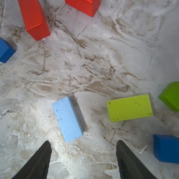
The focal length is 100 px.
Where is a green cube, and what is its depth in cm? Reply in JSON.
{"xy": [175, 95], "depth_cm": 14.1}
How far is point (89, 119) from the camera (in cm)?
16.7
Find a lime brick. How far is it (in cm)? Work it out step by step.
Location: (129, 107)
Edges: (108, 112), (150, 104)
Span in the image = sqrt((150 - 108)^2 + (112 - 104)^2) = 43 px
Physical span: about 6.2 cm
Depth = focal length * physical span / span in the image = 100 * 6.2 / 43 = 14.4 cm
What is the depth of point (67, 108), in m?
0.157
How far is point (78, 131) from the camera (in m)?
0.152
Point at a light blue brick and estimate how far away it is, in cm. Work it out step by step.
Location: (67, 119)
Edges: (58, 123), (77, 115)
Span in the image = sqrt((77 - 58)^2 + (123 - 115)^2) = 21 px
Physical span: about 3.1 cm
Depth = focal length * physical span / span in the image = 100 * 3.1 / 21 = 14.8 cm
